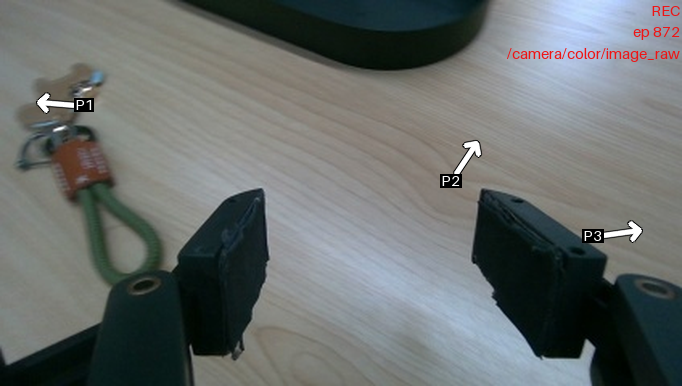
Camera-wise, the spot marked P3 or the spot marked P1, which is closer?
The spot marked P3 is the nearer one.
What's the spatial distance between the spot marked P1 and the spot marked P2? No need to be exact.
Roughly 28 centimeters in a straight line.
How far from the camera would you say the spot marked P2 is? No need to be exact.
Maybe 20 centimeters.
